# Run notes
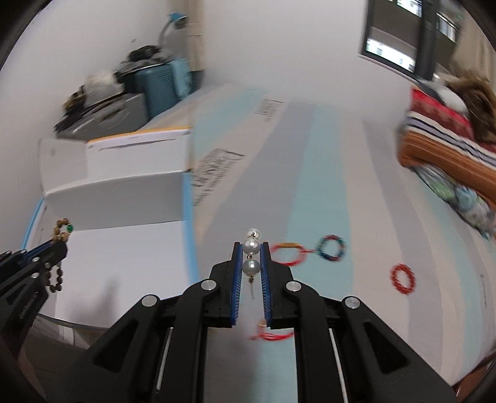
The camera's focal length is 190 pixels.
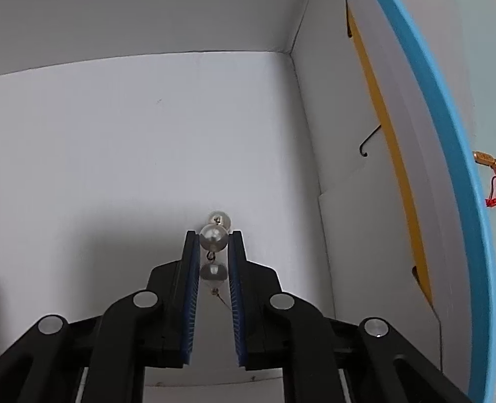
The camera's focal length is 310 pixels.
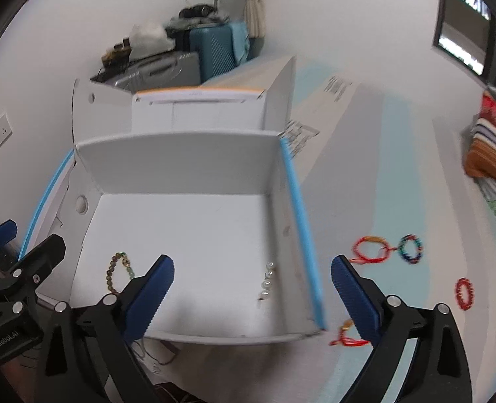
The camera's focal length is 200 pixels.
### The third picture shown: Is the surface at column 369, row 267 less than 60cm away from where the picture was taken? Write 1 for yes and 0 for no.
1

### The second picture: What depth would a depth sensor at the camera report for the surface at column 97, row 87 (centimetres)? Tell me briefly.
Maybe 18.6cm.

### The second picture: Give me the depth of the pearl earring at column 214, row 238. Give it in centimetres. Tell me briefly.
About 12.3cm.

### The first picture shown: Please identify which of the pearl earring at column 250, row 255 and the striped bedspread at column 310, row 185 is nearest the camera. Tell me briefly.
Looks like the pearl earring.

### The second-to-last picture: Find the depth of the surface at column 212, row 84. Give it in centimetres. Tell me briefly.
About 19.8cm.

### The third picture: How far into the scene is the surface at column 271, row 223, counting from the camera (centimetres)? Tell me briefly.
It's about 30.9cm away.

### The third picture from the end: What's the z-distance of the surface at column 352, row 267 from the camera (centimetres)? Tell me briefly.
Estimated at 32.8cm.

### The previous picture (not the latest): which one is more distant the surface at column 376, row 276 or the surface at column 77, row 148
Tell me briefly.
The surface at column 77, row 148 is the farther one.

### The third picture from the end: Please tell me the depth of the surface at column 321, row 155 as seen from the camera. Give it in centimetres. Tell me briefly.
It's 64.3cm away.

